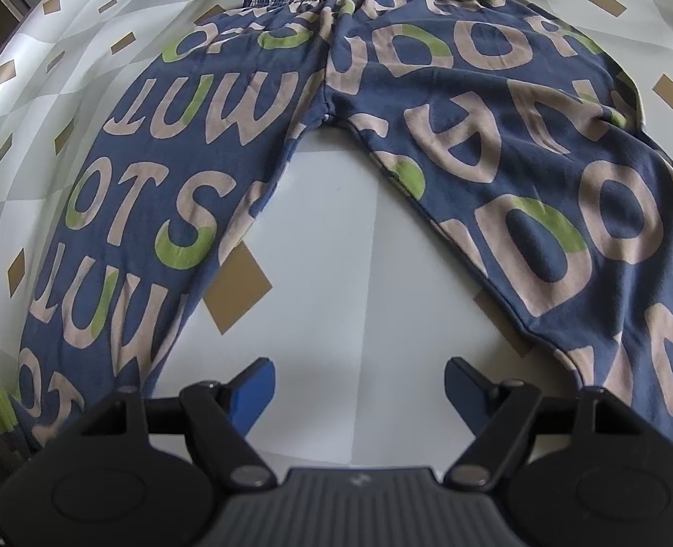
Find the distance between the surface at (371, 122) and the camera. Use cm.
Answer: Roughly 23.1 cm
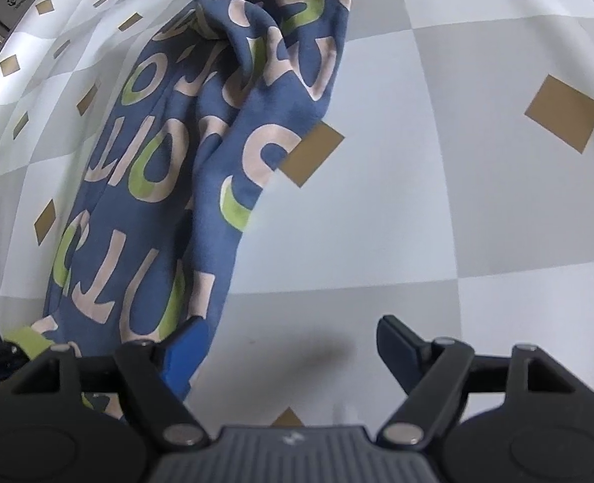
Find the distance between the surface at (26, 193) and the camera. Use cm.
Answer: Roughly 41.0 cm
